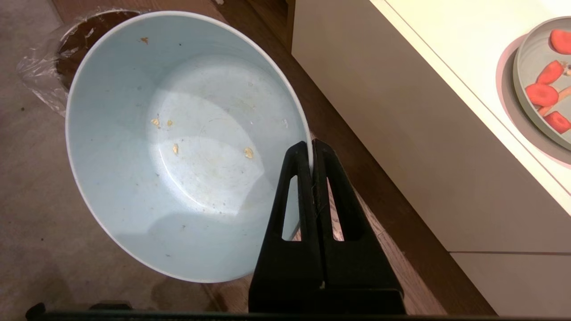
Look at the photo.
<question>How far from the camera would you say the spot at (554, 159) is, in inches?</question>
<answer>Approximately 13 in</answer>
<question>I want to know how far the spot at (456, 44) is from the spot at (555, 47). Report lengths in inches.</question>
<answer>Approximately 5 in</answer>
<question>Guess how far the spot at (456, 44) is from the lens. Report lengths in inches.</question>
<answer>Approximately 15 in</answer>
